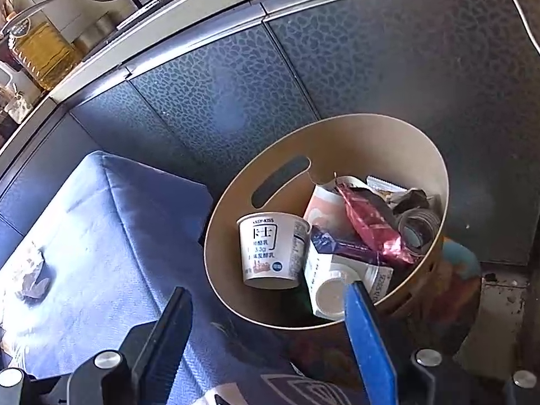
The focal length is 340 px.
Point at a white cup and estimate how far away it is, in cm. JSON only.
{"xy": [271, 240], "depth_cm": 29.9}
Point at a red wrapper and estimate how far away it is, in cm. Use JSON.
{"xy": [364, 217], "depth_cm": 23.1}
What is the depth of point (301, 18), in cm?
39.9
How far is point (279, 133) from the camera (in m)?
0.61
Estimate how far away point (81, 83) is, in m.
0.71
